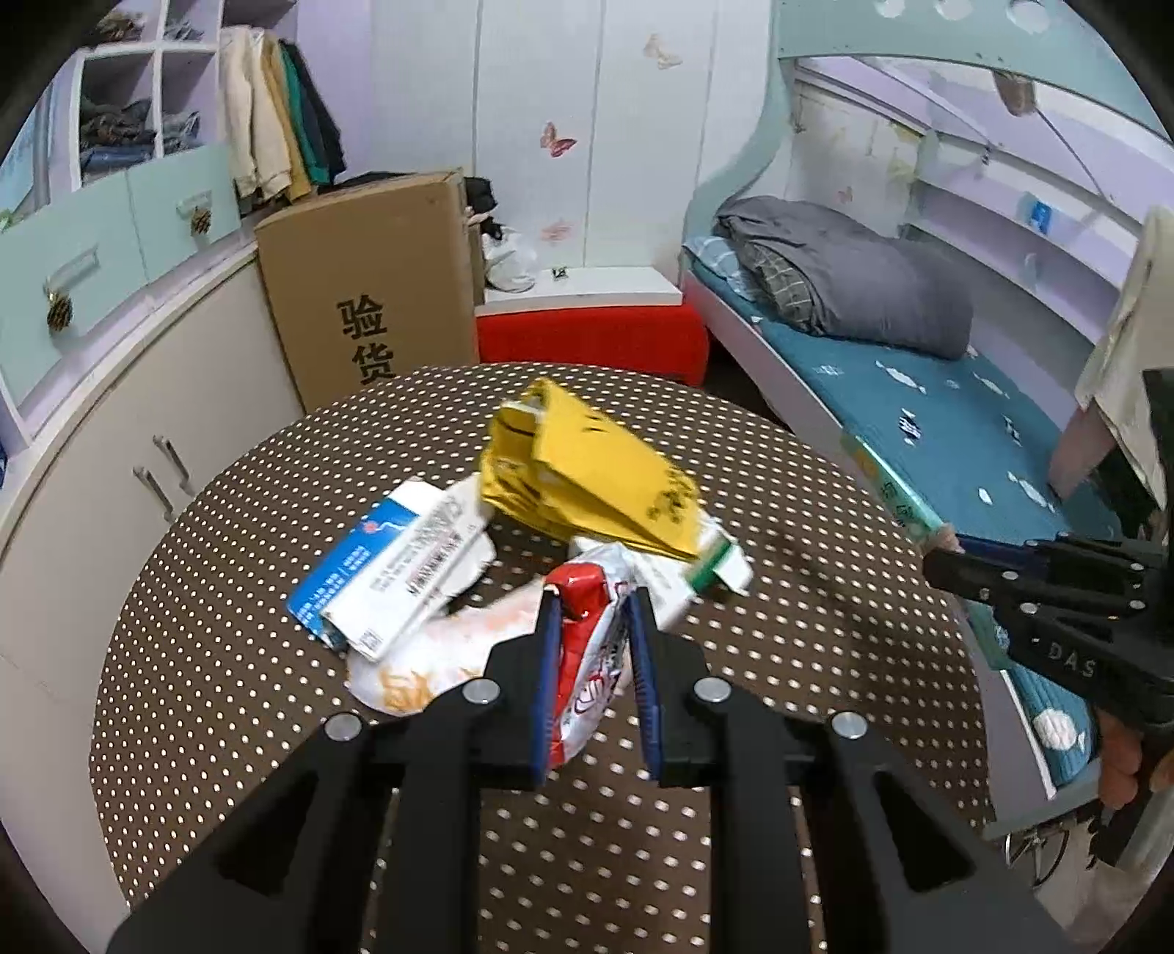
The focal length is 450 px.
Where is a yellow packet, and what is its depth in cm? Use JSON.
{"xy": [560, 465], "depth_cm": 16.4}
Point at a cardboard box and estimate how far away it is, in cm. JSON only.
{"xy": [368, 269], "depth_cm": 77.3}
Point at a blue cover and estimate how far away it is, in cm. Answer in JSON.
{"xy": [955, 428], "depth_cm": 88.0}
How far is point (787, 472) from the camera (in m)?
0.300
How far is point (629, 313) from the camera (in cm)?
135.3
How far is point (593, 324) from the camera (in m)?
1.347
